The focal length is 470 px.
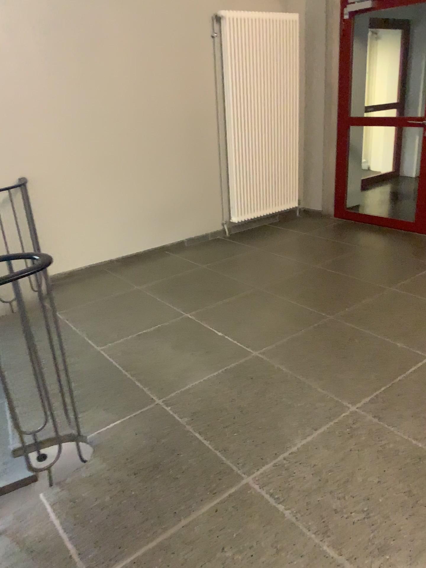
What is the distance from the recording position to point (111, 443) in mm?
2129

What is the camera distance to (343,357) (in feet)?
8.77

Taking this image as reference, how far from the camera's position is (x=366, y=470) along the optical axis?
1.88 meters

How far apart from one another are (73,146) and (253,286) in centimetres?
190

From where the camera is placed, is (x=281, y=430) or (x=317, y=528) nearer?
(x=317, y=528)

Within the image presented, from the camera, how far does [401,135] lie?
15.5ft

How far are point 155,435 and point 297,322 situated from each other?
1330 mm

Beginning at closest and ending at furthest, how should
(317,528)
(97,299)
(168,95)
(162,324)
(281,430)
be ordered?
(317,528) < (281,430) < (162,324) < (97,299) < (168,95)

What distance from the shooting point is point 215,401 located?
2.38 metres

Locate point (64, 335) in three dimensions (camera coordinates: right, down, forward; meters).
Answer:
(-0.98, 0.38, 3.13)

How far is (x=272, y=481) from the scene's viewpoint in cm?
186

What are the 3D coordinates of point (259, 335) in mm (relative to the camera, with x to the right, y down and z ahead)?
(301, 363, 2982)

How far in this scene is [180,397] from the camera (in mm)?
2432

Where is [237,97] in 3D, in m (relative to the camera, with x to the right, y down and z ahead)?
(0.25, -1.80, 4.70)

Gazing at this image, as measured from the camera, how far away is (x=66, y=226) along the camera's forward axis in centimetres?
407

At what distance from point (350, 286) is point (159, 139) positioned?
2219 mm

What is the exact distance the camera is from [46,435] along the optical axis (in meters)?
2.28

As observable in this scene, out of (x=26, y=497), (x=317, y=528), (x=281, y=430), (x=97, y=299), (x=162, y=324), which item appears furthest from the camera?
(x=97, y=299)

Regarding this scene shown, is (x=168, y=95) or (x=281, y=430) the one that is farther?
(x=168, y=95)

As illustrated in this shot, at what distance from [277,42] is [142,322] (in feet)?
10.7

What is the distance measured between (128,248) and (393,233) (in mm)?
2657

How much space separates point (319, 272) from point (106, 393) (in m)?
2.11

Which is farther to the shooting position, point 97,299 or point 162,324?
point 97,299
